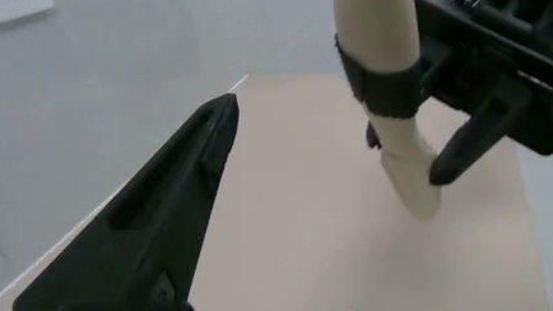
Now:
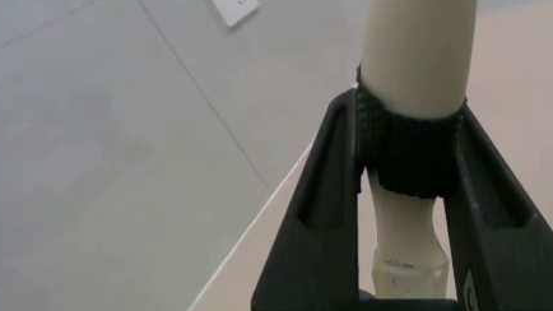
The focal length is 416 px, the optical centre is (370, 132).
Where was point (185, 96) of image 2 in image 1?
out of view
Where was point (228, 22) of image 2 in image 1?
out of view
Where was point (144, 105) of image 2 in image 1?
out of view
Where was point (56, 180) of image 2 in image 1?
out of view
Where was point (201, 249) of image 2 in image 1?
out of view
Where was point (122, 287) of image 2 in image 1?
out of view
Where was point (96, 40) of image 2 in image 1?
out of view
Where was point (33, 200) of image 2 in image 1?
out of view
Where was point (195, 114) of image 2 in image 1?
out of view
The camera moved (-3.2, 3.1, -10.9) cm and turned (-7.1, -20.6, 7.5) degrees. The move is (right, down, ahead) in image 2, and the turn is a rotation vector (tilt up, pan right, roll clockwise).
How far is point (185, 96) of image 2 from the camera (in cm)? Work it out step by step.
Same point in image 1: out of view, so can't triangulate
Estimated depth ≈ 63.9 cm
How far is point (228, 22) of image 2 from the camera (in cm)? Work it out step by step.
Same point in image 1: out of view, so can't triangulate
Estimated depth ≈ 72.5 cm
